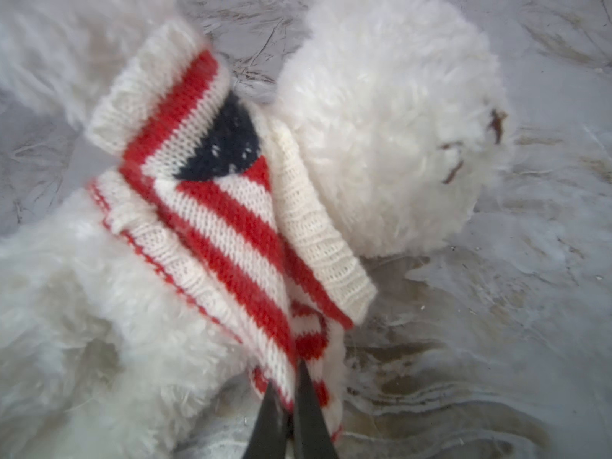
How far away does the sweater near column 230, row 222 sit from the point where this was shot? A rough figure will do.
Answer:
Its depth is about 8 cm.
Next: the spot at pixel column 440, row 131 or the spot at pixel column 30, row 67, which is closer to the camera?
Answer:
The closer one is the spot at pixel column 30, row 67.
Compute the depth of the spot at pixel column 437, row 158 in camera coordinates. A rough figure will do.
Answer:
10 cm.
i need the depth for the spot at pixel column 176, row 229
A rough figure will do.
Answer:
Roughly 9 cm from the viewpoint.
